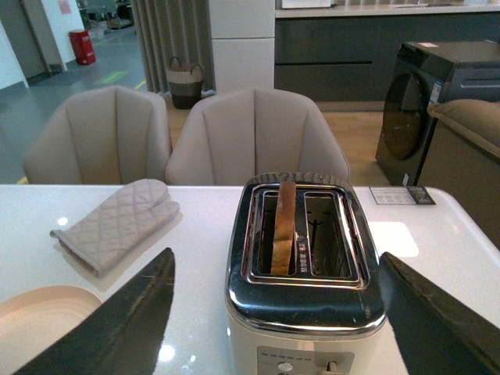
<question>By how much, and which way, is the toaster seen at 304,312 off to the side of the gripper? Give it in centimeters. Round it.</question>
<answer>right by 4</answer>
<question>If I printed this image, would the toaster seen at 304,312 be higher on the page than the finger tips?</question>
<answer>no</answer>
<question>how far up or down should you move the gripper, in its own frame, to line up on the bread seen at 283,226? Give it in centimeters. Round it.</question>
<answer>down by 12</answer>
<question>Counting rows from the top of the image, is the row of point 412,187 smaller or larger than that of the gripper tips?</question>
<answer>smaller</answer>
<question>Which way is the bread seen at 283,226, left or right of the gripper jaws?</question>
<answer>right</answer>
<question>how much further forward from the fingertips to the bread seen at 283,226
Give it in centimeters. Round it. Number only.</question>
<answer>18</answer>
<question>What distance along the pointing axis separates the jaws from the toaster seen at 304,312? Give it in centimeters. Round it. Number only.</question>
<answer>10</answer>
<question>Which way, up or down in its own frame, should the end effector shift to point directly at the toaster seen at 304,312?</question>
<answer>down</answer>
